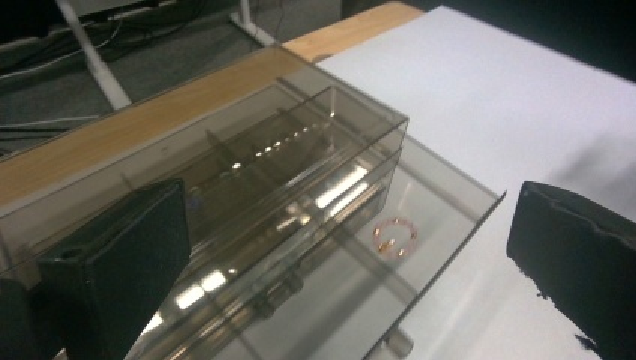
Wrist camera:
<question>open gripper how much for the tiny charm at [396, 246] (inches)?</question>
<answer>1.4 inches</answer>
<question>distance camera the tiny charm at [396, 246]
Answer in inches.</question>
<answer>I'd estimate 10.4 inches.</answer>
